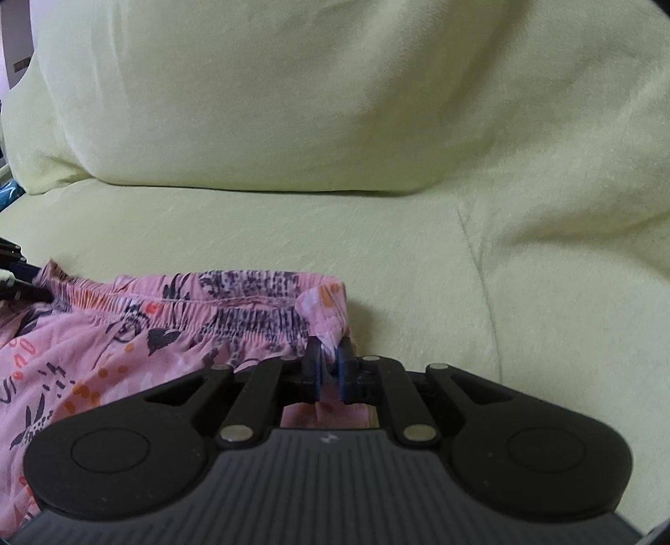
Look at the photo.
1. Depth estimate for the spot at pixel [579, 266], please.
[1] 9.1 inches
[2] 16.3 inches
1
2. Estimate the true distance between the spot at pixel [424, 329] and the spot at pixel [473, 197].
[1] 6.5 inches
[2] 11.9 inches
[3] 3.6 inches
1
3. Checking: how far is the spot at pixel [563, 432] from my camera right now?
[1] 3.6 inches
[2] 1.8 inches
2
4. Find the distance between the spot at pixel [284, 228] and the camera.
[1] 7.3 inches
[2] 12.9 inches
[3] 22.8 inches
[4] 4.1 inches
2
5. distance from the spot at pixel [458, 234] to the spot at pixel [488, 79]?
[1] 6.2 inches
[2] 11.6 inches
1
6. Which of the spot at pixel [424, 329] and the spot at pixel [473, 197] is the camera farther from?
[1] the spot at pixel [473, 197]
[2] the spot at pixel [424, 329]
1
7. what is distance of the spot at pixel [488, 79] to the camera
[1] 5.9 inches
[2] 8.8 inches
2
